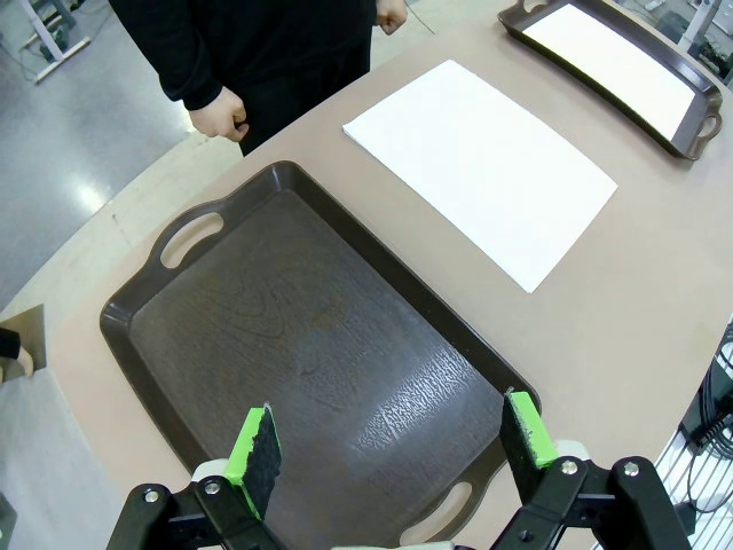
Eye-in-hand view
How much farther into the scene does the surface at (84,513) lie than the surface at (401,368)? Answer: About 27.8 inches.
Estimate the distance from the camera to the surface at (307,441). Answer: About 14.4 inches.
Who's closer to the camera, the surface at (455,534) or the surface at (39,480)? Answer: The surface at (455,534).
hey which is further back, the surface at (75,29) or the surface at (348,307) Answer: The surface at (75,29).
